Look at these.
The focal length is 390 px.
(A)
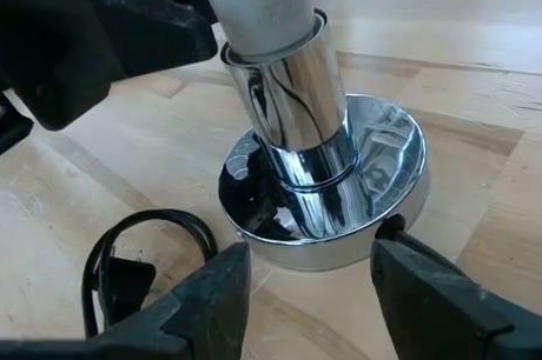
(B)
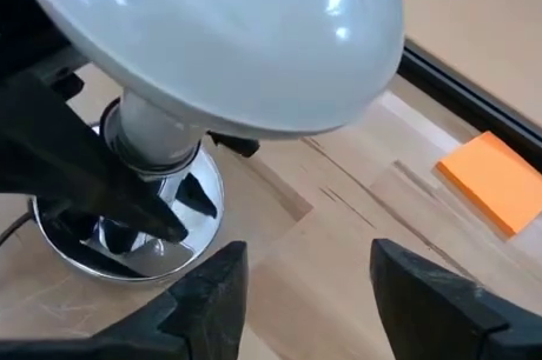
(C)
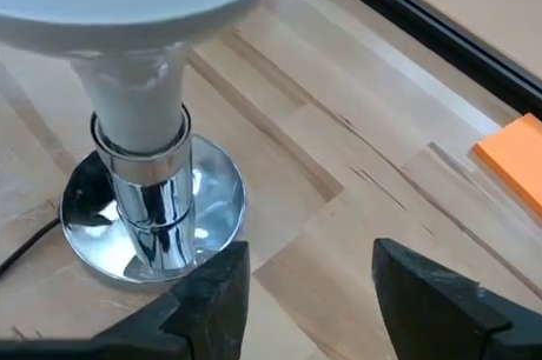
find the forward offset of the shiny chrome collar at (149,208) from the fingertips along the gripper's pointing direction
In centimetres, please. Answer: Approximately 6.5 centimetres.
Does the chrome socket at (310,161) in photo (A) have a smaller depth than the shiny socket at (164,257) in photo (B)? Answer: Yes.
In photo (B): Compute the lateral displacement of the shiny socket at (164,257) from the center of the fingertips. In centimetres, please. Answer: Left 7.6 centimetres.
